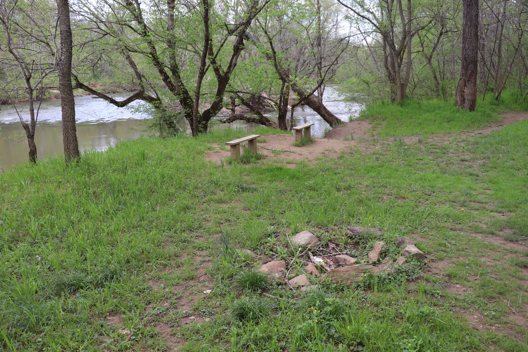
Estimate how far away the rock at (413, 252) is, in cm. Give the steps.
Opposite edges: (400, 250), (425, 257)
Physical span ~ 25.3 cm
Apparent span = sqrt((425 - 400)**2 + (257 - 250)**2) = 26 px
Focal length ~ 310 px
Depth = focal length * physical span / apparent span = 310 * 25.3 / 26 = 301.7 cm
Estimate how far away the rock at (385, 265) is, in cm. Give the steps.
Opposite edges: (379, 270), (394, 259)
Physical span ~ 17.5 cm
Apparent span = sqrt((394 - 379)**2 + (270 - 259)**2) = 19 px
Depth = focal length * physical span / apparent span = 310 * 17.5 / 19 = 285.5 cm
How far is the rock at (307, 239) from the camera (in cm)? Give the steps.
Opposite edges: (291, 238), (320, 243)
Physical span ~ 32.8 cm
Apparent span = sqrt((320 - 291)**2 + (243 - 238)**2) = 29 px
Depth = focal length * physical span / apparent span = 310 * 32.8 / 29 = 350.6 cm
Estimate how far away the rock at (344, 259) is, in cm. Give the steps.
Opposite edges: (335, 257), (356, 260)
Physical span ~ 21.8 cm
Apparent span = sqrt((356 - 335)**2 + (260 - 257)**2) = 21 px
Depth = focal length * physical span / apparent span = 310 * 21.8 / 21 = 321.8 cm
